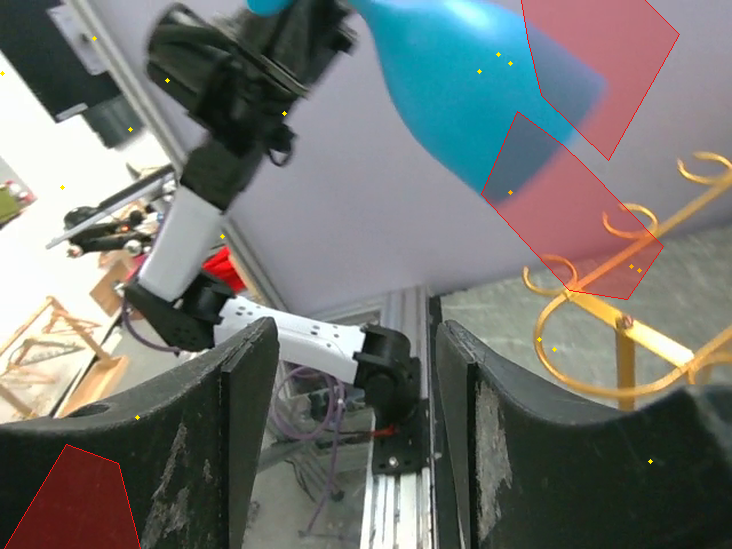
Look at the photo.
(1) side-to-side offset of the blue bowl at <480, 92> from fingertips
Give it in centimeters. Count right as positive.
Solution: +4.9
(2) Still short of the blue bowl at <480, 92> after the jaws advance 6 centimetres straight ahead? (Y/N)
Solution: Y.
